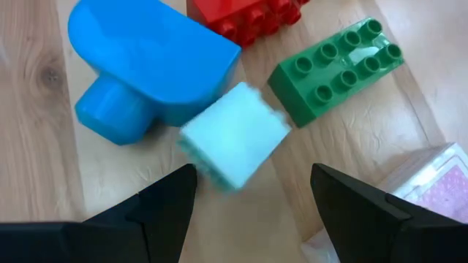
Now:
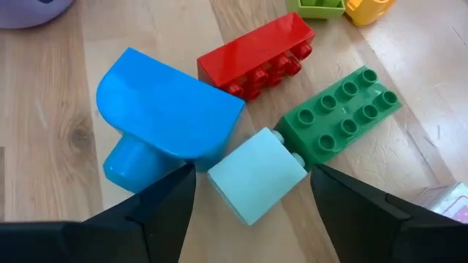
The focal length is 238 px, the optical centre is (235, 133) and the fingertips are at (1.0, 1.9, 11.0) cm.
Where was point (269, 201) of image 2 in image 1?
[257, 160]
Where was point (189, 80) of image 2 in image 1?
[176, 17]
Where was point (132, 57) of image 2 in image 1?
out of view
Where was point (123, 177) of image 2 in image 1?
[99, 122]
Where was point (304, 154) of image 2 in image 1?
[298, 106]
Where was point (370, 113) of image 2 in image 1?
[371, 66]
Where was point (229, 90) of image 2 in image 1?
[221, 29]
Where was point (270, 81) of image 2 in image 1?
[266, 28]
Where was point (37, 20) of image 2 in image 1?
out of view
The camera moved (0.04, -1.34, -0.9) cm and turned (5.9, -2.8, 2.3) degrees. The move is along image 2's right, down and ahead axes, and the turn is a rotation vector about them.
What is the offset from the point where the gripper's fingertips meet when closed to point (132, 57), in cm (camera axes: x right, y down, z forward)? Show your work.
Match in image 1: out of view, so can't triangulate
Depth by eye ~ 11.0 cm
Right of the camera = (x - centre x) * depth / focal length = (132 - 235) * 11.0 / 238 = -4.8 cm
Down from the camera = (y - centre y) * depth / focal length = (57 - 133) * 11.0 / 238 = -3.5 cm
Offset = (right, down, depth) - fingertips = (-4.8, -3.5, 11.0) - (1.0, 1.9, 11.0) = (-5.8, -5.4, 0.0) cm
If I closed now, would that point be between the fingertips? no
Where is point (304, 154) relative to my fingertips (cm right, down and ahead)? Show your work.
Match in image 1: (298, 106)
Lens distortion: small
Corrected for the turn = (298, 106) rotated by (-5.9, 2.8, -2.3) degrees = (309, 128)
Shift in y = 128 - 154 = -26 px
Pixels from centre = 128 - 133 = -5 px
Depth = (focal length * move down - pixels from centre * move ahead) / shift = (238 * (-1.34) - (-5) * (-0.9)) / (-26) = (-318.92 - 4.5) / (-26) = -323.42 / (-26) = 12.4 cm
Right of the camera = (x - centre x) * depth / focal length = (304 - 235) * 12.4 / 238 = 3.6 cm
Down from the camera = (y - centre y) * depth / focal length = (154 - 133) * 12.4 / 238 = 1.1 cm
Offset = (right, down, depth) - fingertips = (3.6, 1.1, 12.4) - (1.0, 1.9, 11.0) = (2.6, -0.8, 1.4) cm
If I closed now, would that point be between the fingertips? no
